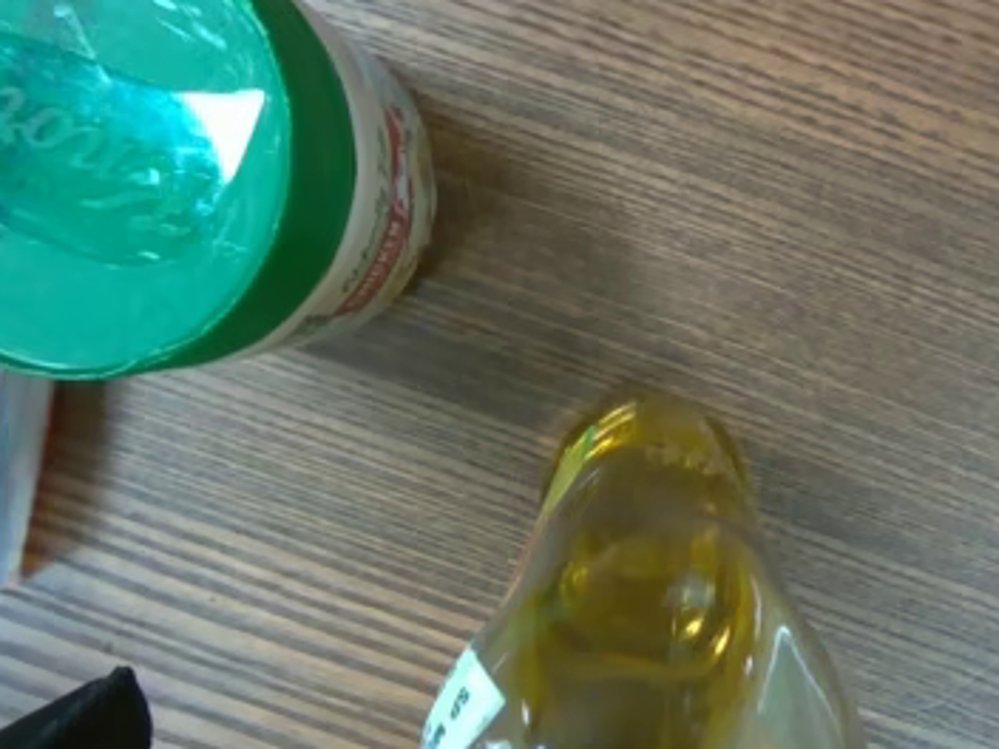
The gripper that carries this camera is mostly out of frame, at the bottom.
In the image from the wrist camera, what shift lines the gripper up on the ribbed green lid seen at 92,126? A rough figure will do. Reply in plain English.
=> 66mm to the left and 52mm up, roughly.
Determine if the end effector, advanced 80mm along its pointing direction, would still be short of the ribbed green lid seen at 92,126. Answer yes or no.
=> no
